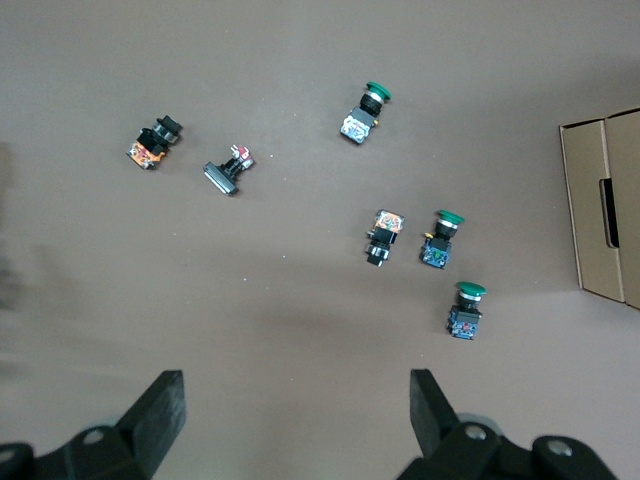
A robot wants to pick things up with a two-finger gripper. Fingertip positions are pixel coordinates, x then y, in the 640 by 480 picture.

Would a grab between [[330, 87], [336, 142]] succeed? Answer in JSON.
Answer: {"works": false, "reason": "slips"}

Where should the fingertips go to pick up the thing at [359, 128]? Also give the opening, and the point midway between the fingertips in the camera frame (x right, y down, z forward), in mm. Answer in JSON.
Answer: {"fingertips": [[347, 104], [382, 127]], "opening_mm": 58, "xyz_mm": [59, -174, 534]}

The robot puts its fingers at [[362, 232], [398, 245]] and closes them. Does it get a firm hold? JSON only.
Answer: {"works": true}

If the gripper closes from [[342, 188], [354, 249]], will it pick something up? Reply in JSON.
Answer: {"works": false, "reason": "misses"}

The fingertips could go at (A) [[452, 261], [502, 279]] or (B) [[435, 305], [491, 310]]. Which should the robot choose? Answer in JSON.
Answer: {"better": "B", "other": "misses"}

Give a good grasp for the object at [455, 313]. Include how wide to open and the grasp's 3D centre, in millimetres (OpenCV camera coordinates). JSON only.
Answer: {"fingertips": [[436, 307], [490, 310]], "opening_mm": 81, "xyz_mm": [208, 100, 569]}

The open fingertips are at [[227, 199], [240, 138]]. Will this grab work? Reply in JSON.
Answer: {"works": true}

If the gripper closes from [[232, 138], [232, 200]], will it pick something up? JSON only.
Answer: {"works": true}

